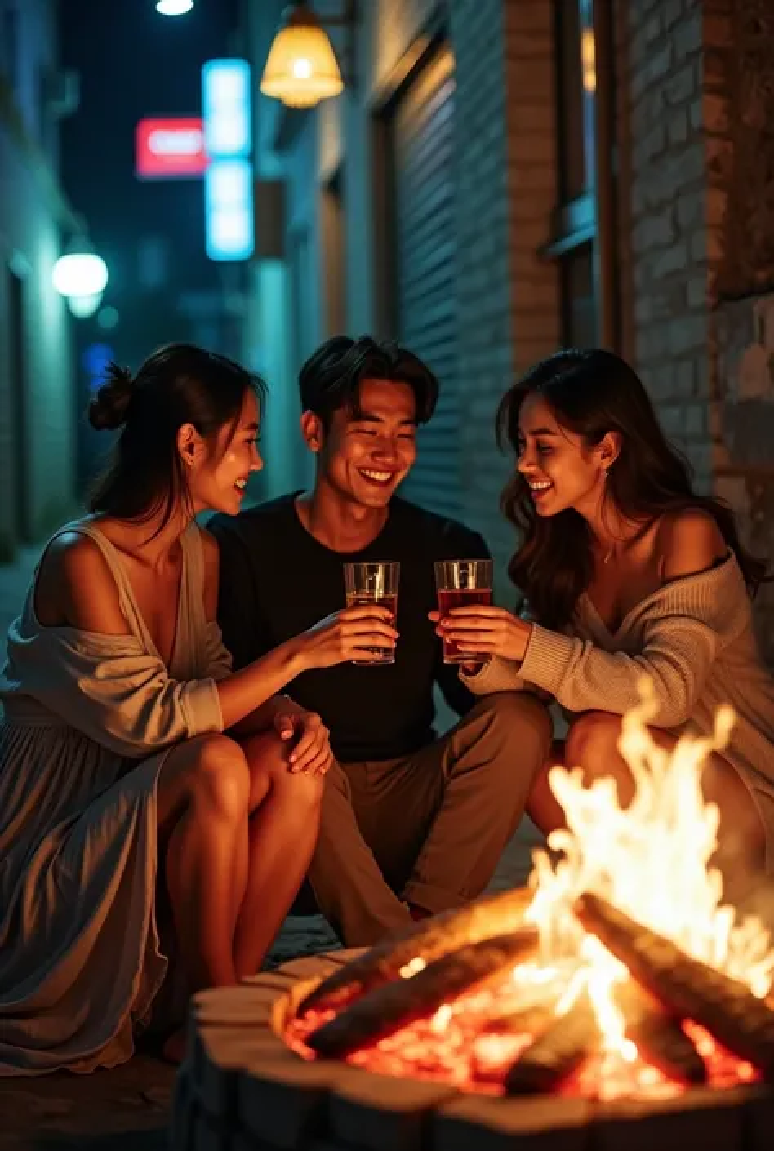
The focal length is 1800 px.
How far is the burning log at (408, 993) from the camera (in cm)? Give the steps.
Edges: (309, 1047), (535, 934)
Physical size ≈ 38.2 cm
Size in pixels = √((535 − 309)² + (1047 − 934)²) = 253 px
Distance from the camera = focal length × physical size / size in pixels = 1800 × 38.2 / 253 = 271.8 cm
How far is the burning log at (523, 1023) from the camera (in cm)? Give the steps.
Edges: (484, 1032), (554, 1014)
Physical size ≈ 10.9 cm
Size in pixels = √((554 − 484)² + (1032 − 1014)²) = 72 px
Distance from the camera = focal length × physical size / size in pixels = 1800 × 10.9 / 72 = 272.5 cm
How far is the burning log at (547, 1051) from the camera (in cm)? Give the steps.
Edges: (508, 1095), (595, 1015)
Physical size ≈ 16.2 cm
Size in pixels = √((595 − 508)² + (1095 − 1015)²) = 118 px
Distance from the camera = focal length × physical size / size in pixels = 1800 × 16.2 / 118 = 247.1 cm
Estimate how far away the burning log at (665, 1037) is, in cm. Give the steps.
Edges: (621, 982), (693, 1084)
Physical size ≈ 17.9 cm
Size in pixels = √((693 − 621)² + (1084 − 982)²) = 125 px
Distance from the camera = focal length × physical size / size in pixels = 1800 × 17.9 / 125 = 257.8 cm
